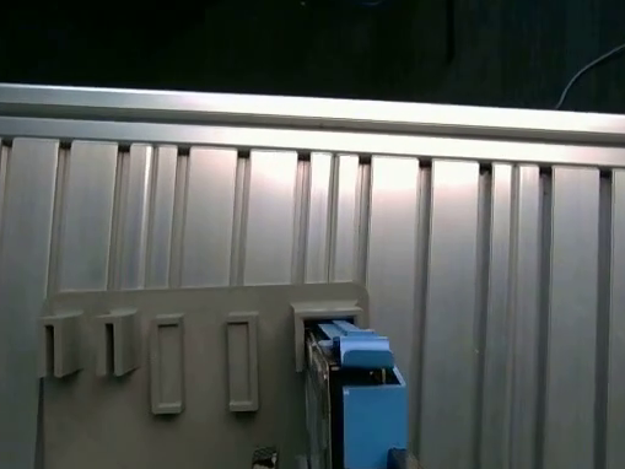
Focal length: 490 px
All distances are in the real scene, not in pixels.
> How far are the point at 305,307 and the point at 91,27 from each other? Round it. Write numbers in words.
forty-five inches
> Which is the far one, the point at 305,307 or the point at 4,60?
the point at 4,60
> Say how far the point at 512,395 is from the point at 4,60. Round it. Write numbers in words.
fifty-one inches
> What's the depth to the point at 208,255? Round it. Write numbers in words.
twelve inches
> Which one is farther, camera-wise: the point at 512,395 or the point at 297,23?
the point at 297,23
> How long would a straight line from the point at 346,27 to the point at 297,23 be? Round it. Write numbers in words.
five inches
